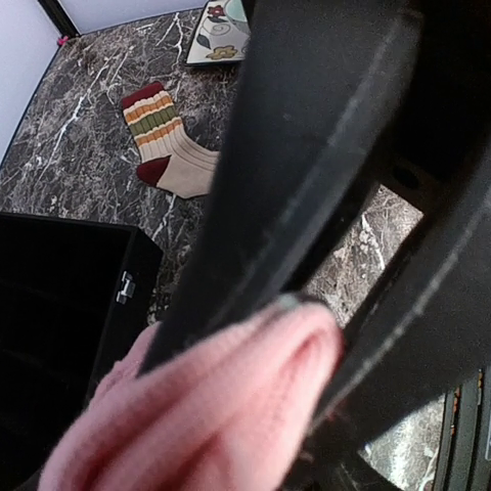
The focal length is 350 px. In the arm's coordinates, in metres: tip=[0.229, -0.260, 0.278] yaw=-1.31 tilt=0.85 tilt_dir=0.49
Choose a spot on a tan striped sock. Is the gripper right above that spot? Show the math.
Tan striped sock: at (178, 166)
Where the gripper would land: (204, 432)
Gap right in the picture ~ -0.095 m
Gap up in the picture ~ 0.293 m
Picture right, in the arm's axes = (cos(yaw), sin(yaw)) = (cos(-1.31), sin(-1.31)) = (0.258, -0.966)
Picture up, in the arm's axes = (-sin(yaw), cos(yaw)) = (0.966, 0.258)
Move = gap right * picture right + gap up * picture up = -0.095 * (0.258, -0.966) + 0.293 * (0.966, 0.258) = (0.259, 0.167) m
New position = tip + move = (0.229, -0.260) + (0.259, 0.167) = (0.488, -0.093) m
Distance to move = sqrt(0.259**2 + 0.167**2) = 0.308 m
Lined up (within 0.02 m)? 0.308 >= 0.02, so no
